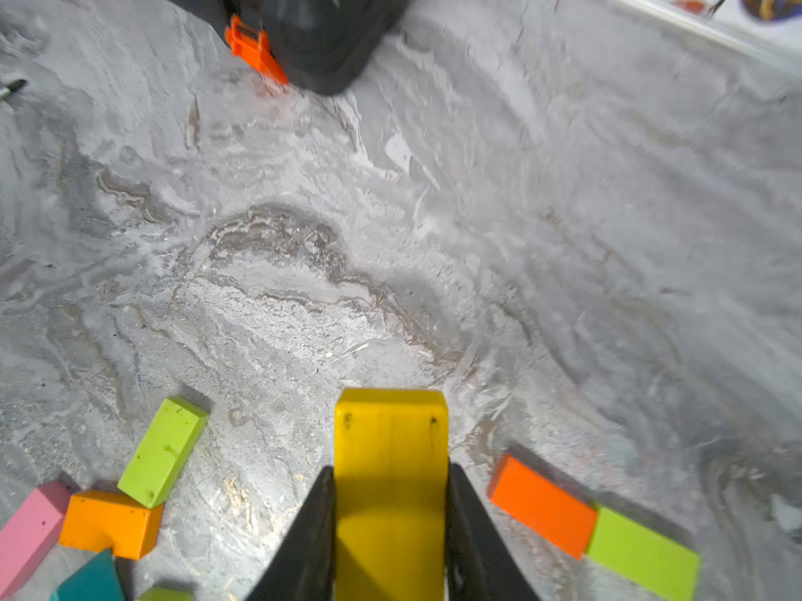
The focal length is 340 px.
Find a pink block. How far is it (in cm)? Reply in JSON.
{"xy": [12, 558], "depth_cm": 22.2}
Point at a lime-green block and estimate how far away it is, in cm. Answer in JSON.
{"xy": [149, 479], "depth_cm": 22.6}
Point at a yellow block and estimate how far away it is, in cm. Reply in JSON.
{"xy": [389, 424], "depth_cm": 8.3}
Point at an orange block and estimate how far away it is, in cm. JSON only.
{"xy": [523, 493], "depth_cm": 21.3}
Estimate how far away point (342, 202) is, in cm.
28.1
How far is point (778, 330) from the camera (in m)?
0.249
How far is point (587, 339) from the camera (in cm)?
25.0
